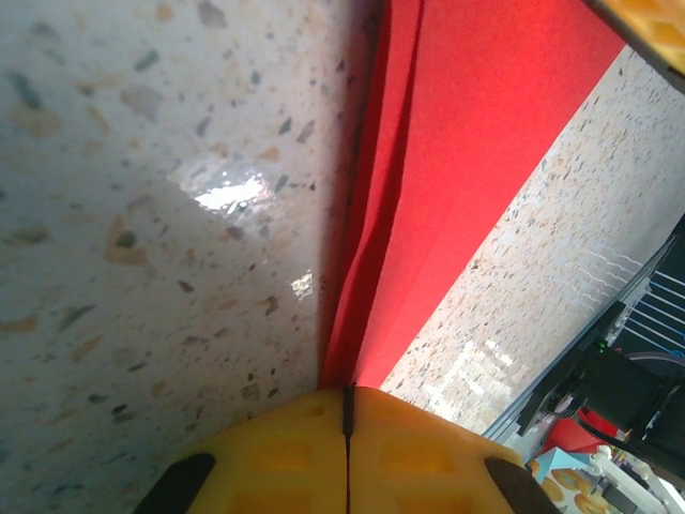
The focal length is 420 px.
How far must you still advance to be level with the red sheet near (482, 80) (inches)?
Approx. 0.4 in

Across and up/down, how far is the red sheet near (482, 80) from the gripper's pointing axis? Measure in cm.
2.3 cm right, 6.7 cm up

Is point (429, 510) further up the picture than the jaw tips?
No

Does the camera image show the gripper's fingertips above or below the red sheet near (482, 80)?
Below

